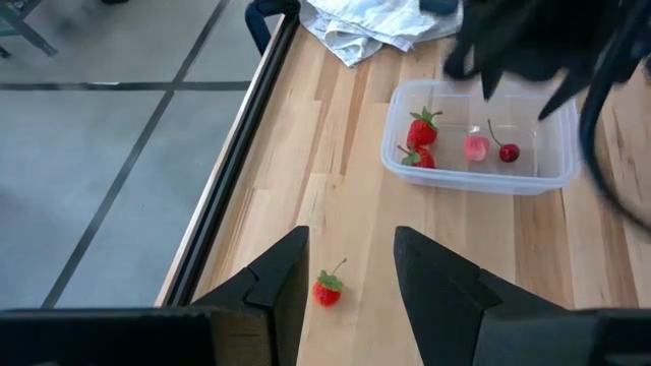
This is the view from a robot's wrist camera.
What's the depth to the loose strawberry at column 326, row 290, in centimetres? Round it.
About 32 centimetres.

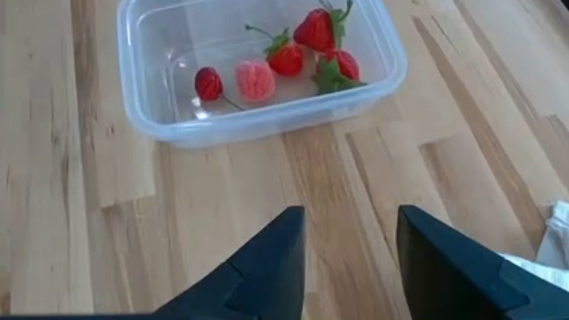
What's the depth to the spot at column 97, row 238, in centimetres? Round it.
About 27 centimetres.

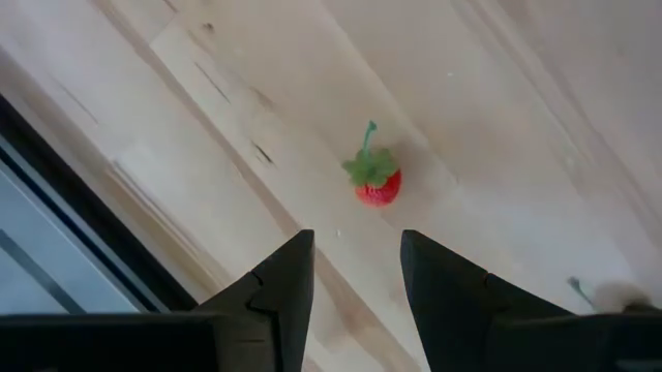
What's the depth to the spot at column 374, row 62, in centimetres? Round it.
About 17 centimetres.

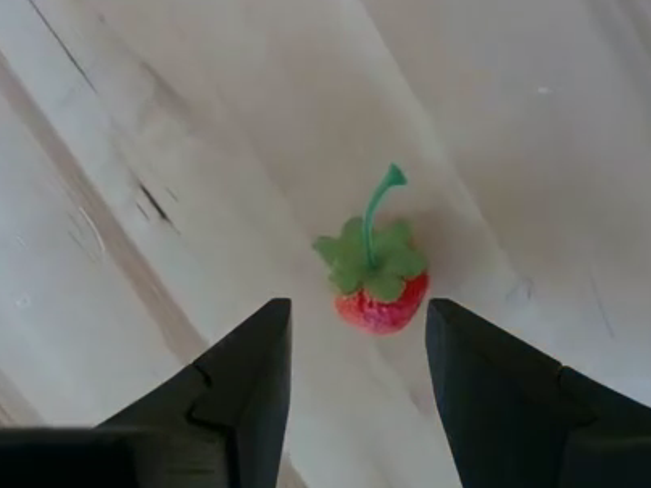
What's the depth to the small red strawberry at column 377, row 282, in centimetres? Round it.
About 14 centimetres.

